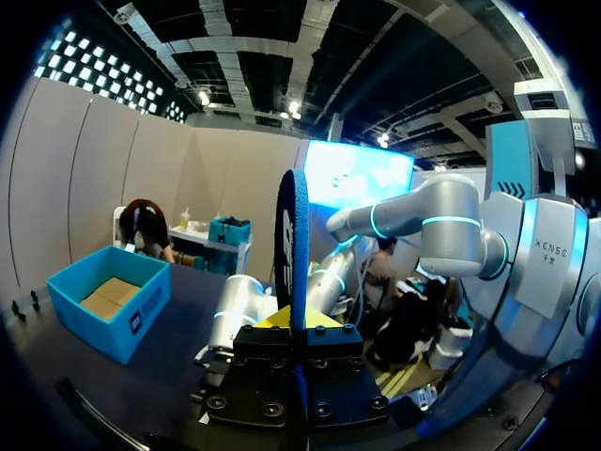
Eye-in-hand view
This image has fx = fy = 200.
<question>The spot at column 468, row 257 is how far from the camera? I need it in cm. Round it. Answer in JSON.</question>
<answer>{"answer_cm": 24}</answer>
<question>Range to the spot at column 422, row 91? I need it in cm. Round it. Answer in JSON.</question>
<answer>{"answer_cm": 339}</answer>
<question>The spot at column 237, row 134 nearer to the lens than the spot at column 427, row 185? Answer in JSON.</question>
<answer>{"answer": false}</answer>
